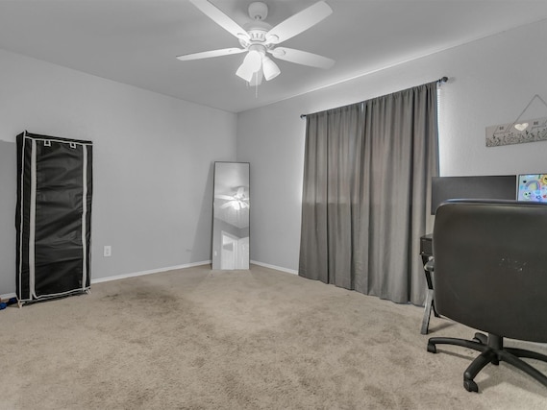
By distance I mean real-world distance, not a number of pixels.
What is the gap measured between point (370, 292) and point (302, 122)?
224 centimetres

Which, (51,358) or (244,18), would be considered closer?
(51,358)

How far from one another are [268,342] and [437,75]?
275 cm

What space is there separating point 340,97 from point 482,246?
251cm

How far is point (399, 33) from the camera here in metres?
2.50

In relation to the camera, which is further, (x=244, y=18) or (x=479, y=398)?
(x=244, y=18)

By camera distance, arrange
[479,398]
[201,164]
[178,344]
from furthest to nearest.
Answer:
[201,164] → [178,344] → [479,398]

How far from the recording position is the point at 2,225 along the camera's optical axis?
9.07 ft

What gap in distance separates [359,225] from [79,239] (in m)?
2.91

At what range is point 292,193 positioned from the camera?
4.09 m

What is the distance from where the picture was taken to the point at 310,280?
372 centimetres

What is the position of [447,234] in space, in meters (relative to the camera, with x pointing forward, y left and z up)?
(1.67, -0.94, -0.16)

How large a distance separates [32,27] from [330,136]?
9.76 ft

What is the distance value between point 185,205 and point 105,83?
178 centimetres

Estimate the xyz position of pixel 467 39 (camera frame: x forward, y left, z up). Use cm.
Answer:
(262, -164, 140)

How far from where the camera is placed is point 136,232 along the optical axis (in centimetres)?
372

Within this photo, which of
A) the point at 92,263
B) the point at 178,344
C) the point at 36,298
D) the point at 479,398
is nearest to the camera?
the point at 479,398

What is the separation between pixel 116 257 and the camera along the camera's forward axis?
355 centimetres

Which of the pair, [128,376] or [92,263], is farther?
[92,263]

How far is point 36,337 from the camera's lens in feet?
6.76

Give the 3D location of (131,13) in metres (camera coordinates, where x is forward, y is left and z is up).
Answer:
(2.19, 1.06, 1.42)

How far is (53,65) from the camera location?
119 inches

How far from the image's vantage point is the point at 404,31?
2477 millimetres
